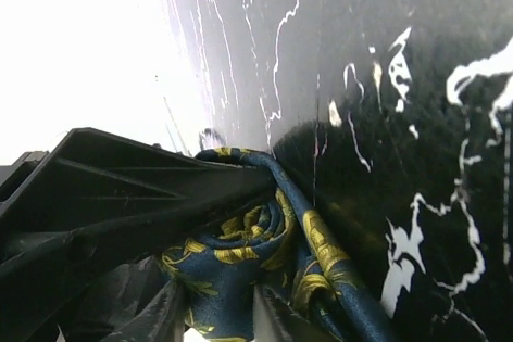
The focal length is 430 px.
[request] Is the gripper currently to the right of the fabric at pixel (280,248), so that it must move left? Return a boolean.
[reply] false
